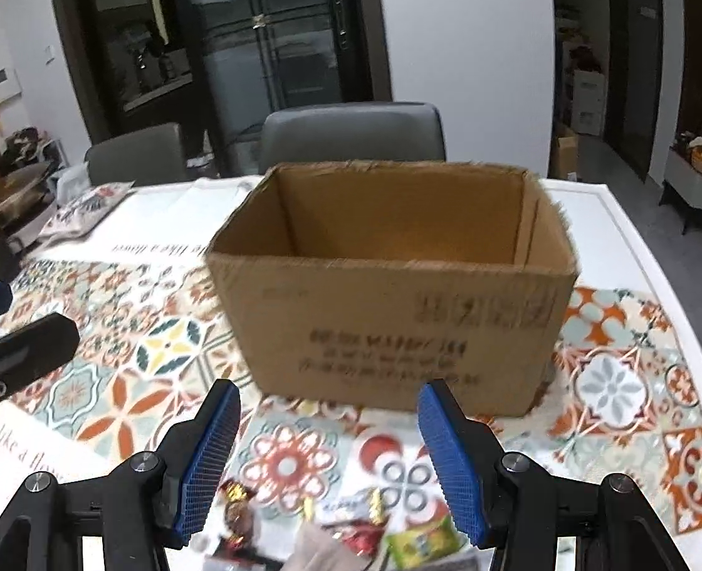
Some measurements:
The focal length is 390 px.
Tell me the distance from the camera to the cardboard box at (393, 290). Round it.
22 cm.

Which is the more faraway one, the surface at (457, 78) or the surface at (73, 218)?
The surface at (457, 78).

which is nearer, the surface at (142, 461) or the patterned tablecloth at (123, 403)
The surface at (142, 461).

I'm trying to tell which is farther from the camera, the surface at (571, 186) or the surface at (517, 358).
The surface at (571, 186).

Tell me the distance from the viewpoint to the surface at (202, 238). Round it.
58 cm.

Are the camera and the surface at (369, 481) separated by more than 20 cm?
Yep.

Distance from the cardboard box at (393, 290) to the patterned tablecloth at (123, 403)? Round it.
31 cm.

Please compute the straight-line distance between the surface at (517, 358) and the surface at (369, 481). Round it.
14 cm.

